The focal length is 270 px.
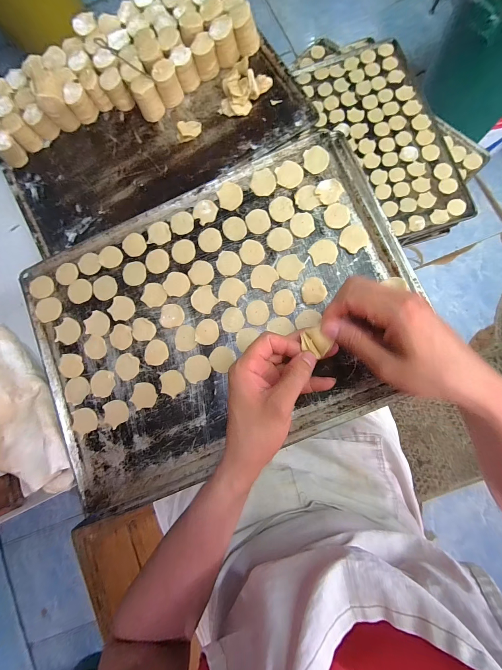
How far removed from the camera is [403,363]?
223 millimetres

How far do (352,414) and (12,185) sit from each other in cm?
60.9

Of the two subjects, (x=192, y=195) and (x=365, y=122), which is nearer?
(x=192, y=195)

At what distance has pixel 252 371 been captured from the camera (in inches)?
10.05

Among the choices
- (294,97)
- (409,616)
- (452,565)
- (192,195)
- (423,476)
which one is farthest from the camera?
(423,476)

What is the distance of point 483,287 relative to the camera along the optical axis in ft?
3.520

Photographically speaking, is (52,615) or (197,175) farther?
(52,615)

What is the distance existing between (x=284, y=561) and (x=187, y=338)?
0.843 feet

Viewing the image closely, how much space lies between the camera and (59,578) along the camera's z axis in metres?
1.125

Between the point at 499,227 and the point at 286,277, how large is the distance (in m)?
1.289

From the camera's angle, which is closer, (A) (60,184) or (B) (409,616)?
(B) (409,616)

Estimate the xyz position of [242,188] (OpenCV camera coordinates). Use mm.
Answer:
(-11, -190, 355)

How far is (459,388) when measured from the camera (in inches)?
8.42

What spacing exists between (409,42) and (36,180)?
5.827ft

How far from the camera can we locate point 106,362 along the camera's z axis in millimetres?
353

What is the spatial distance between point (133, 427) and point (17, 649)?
1527 mm

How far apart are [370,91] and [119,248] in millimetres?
620

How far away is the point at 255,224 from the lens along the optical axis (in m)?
0.352

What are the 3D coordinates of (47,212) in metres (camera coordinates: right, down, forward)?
(-0.321, -0.193, 0.432)

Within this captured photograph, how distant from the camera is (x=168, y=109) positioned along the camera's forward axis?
0.423 m

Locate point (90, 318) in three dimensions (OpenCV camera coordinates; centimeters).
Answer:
(-21.2, -2.2, 36.1)

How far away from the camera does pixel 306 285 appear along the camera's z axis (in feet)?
1.098

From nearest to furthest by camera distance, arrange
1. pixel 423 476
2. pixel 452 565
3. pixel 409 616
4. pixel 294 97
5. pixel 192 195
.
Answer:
pixel 409 616, pixel 452 565, pixel 192 195, pixel 294 97, pixel 423 476
